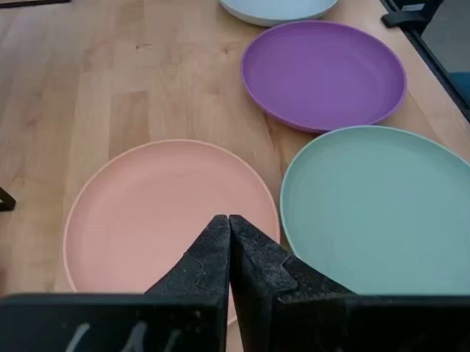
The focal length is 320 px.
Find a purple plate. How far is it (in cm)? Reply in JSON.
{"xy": [323, 73], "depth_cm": 41.1}
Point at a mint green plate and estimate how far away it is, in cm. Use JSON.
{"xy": [398, 224], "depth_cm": 30.2}
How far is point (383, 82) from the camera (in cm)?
38.8
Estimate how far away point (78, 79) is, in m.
0.44
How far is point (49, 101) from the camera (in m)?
0.42
